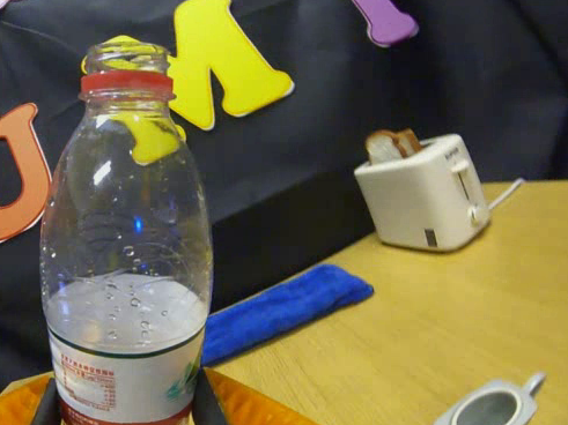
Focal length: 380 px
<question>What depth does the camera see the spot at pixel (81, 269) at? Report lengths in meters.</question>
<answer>0.086 m</answer>
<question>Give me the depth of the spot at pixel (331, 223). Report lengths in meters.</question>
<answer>0.668 m</answer>
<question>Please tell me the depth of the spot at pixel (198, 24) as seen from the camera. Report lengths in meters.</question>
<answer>0.596 m</answer>
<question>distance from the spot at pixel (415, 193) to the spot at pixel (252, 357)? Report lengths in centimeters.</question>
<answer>31.9 cm</answer>
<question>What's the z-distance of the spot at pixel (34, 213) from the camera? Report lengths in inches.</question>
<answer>21.5 in</answer>
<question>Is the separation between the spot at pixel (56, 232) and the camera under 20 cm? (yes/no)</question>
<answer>yes</answer>
